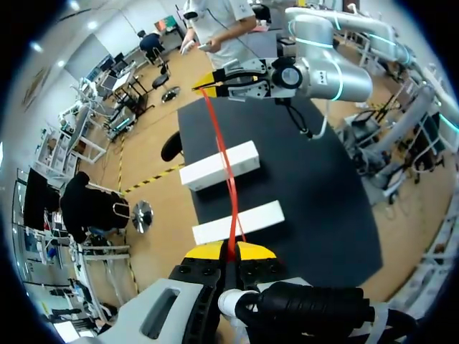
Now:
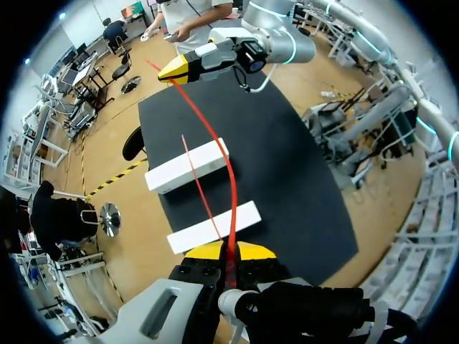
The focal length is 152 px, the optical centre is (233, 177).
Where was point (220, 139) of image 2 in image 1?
[251, 141]
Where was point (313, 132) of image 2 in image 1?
[347, 143]
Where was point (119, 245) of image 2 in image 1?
[147, 241]
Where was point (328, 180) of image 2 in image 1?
[356, 188]
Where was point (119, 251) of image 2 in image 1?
[146, 247]
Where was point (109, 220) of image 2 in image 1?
[141, 217]
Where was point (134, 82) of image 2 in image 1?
[174, 92]
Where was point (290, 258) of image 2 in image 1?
[312, 266]
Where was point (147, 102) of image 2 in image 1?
[185, 108]
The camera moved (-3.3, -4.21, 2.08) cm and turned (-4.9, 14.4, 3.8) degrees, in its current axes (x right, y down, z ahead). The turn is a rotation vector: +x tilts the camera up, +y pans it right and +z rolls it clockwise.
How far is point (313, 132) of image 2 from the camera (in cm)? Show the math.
Match in image 1: (347, 143)
Lens distortion: too large to triangulate
Estimated depth ≈ 125.5 cm
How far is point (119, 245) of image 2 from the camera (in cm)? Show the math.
Match in image 1: (147, 241)
Lens distortion: too large to triangulate
Estimated depth ≈ 117.7 cm
